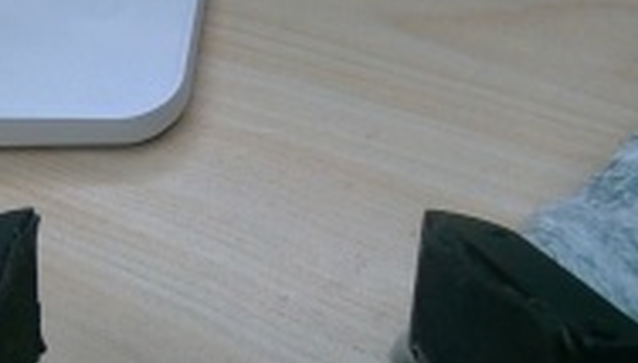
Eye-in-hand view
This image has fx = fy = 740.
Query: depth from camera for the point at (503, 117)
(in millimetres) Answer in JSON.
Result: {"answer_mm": 190}
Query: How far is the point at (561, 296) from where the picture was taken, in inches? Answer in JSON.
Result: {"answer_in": 3.1}
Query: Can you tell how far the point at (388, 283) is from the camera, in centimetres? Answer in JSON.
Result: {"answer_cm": 15.9}
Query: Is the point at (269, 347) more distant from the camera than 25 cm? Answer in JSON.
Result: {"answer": false}
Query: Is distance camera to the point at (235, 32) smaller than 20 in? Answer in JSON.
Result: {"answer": true}
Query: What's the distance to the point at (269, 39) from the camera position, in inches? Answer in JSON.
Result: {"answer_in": 8.3}
